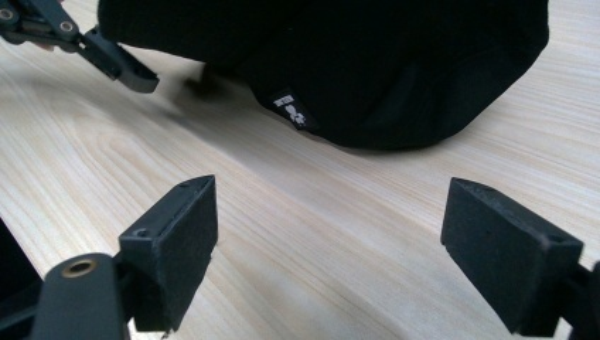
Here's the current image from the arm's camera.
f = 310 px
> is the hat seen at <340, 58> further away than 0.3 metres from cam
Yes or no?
no
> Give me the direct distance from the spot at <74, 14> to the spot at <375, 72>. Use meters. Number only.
0.433
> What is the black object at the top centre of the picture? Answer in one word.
Hat
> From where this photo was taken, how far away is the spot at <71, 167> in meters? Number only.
0.198
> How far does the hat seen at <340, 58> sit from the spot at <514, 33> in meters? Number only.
0.084
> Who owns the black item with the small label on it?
The photo doesn't show who owns it, so I can't tell.
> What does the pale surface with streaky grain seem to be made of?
It seems to be made of light wood or a wood-look laminate.
